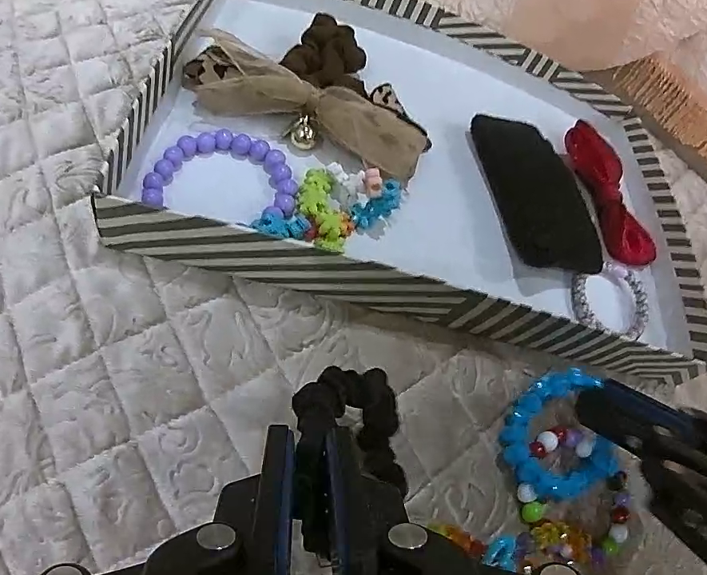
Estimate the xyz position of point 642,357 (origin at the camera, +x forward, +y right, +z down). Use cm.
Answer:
(22.1, 15.0, 3.2)

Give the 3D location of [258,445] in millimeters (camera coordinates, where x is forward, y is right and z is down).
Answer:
(166, -33, 56)

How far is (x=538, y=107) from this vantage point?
34.3cm

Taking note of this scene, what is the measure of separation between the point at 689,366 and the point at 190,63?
1.026 feet

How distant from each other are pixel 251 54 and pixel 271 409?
0.523ft

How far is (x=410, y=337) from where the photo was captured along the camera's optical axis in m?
0.21

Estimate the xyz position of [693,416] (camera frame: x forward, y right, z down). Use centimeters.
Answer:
(18.3, 16.0, 5.5)

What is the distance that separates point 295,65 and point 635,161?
0.27 metres

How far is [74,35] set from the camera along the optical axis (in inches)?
9.51

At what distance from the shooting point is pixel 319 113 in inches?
8.91

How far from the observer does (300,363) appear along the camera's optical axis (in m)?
0.19

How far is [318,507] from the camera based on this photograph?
11.0 cm

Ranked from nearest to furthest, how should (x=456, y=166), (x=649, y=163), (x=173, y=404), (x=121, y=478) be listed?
(x=121, y=478)
(x=173, y=404)
(x=456, y=166)
(x=649, y=163)

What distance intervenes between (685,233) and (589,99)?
0.436 feet

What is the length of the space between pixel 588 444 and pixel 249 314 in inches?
6.56

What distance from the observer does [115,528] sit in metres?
0.13

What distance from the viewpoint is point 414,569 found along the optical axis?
0.226 ft

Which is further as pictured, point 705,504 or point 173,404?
point 173,404

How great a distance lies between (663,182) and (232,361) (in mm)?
321

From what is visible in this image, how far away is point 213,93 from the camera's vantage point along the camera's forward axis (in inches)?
8.52

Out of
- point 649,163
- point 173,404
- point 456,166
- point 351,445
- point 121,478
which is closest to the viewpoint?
point 351,445

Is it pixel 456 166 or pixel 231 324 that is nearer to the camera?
pixel 231 324

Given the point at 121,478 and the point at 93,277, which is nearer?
the point at 121,478
